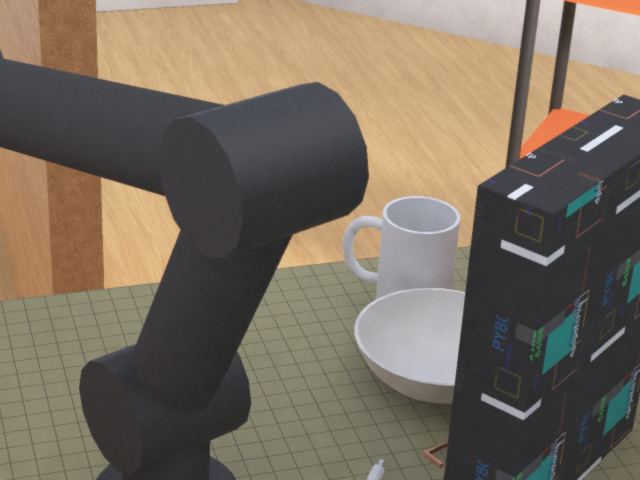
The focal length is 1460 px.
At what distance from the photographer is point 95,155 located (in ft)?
3.023

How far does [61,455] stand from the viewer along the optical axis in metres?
1.150

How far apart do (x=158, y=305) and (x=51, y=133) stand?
0.446 ft

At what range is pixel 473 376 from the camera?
1026 mm

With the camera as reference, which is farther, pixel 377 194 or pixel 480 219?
pixel 377 194

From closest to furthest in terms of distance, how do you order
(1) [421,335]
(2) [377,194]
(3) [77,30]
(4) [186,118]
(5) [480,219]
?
(4) [186,118] < (5) [480,219] < (1) [421,335] < (3) [77,30] < (2) [377,194]

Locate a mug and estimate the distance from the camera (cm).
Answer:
[409, 248], 129.4 cm

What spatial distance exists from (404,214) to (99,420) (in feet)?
1.417

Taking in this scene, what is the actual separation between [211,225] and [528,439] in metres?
0.334

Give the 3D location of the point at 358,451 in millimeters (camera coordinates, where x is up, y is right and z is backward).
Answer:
(-170, 31, -1173)

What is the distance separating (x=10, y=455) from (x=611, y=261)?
0.489m

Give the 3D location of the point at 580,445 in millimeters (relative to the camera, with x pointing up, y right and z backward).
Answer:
(-159, 201, -1125)

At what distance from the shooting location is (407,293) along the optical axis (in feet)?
4.268

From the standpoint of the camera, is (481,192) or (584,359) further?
(584,359)

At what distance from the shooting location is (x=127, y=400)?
0.970m

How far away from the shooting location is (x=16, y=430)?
117.5 centimetres

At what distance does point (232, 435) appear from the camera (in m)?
1.183

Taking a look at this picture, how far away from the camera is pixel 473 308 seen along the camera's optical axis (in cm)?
100.3
